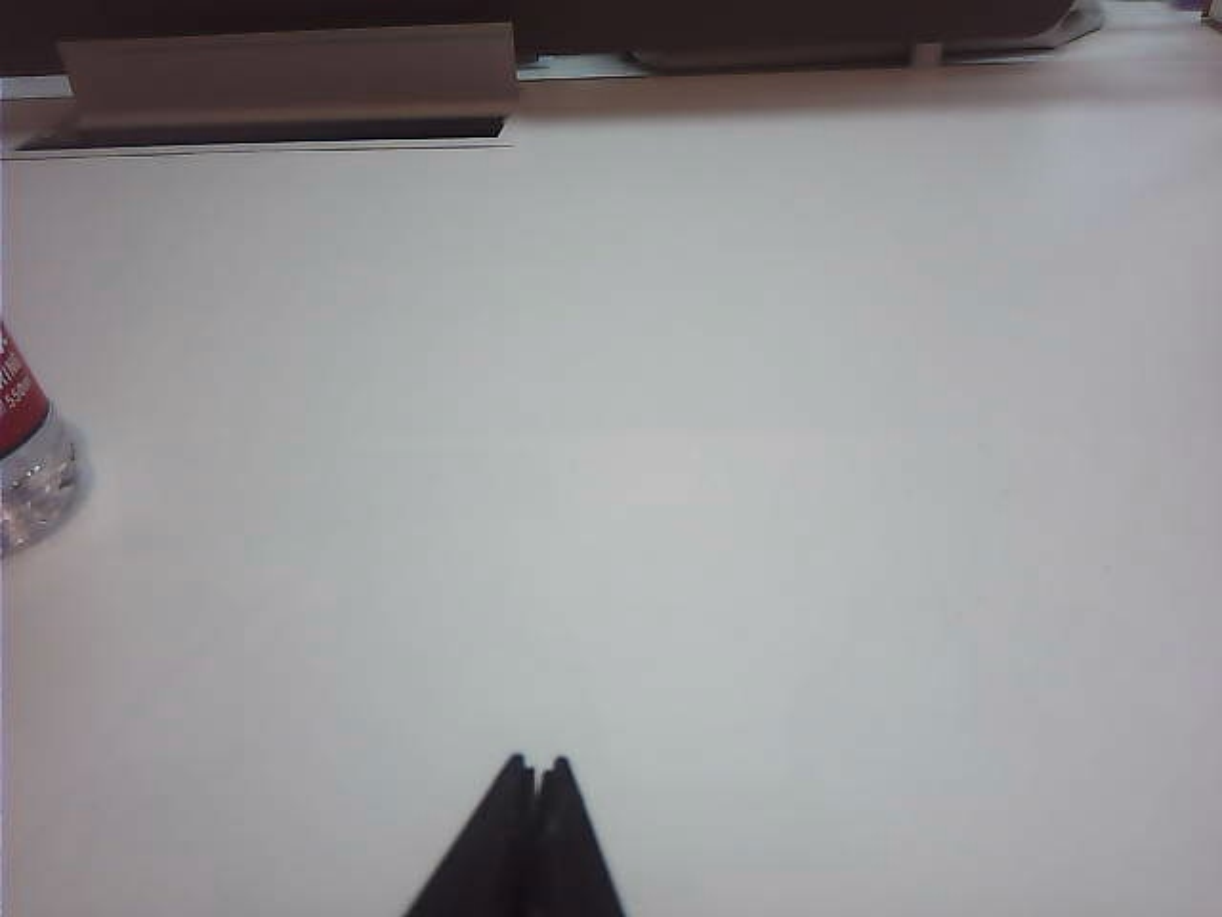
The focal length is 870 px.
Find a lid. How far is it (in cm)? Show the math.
Pixel: (287, 81)
Endpoints: (72, 91), (516, 80)
Size in the image = sqrt((516 - 72)^2 + (91 - 80)^2) = 444 px
Physical size: about 36.3 cm
Distance = focal length * physical size / size in the image = 870 * 36.3 / 444 = 71.1 cm
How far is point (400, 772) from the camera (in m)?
0.23
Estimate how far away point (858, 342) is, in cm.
37.7
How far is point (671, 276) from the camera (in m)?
0.44
